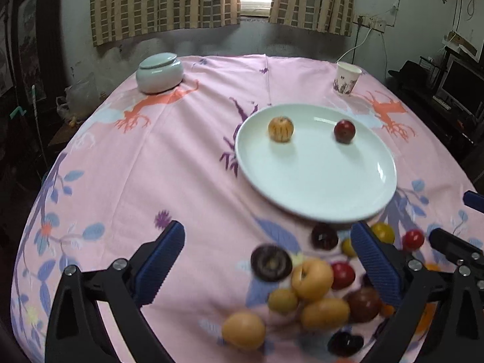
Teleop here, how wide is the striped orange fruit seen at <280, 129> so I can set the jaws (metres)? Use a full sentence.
From the image, the width of the striped orange fruit seen at <280, 129> is estimated at 0.04 metres.
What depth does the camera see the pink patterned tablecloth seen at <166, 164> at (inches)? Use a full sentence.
The pink patterned tablecloth seen at <166, 164> has a depth from the camera of 11 inches.
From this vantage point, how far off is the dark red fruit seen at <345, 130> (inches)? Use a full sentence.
Relative to the camera, the dark red fruit seen at <345, 130> sits at a depth of 13 inches.
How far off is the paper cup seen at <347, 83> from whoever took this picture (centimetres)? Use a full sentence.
The z-distance from the camera to the paper cup seen at <347, 83> is 49 centimetres.
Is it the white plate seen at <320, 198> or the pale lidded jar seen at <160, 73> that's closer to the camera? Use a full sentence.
Of the white plate seen at <320, 198> and the pale lidded jar seen at <160, 73>, the shallower in depth is the white plate.
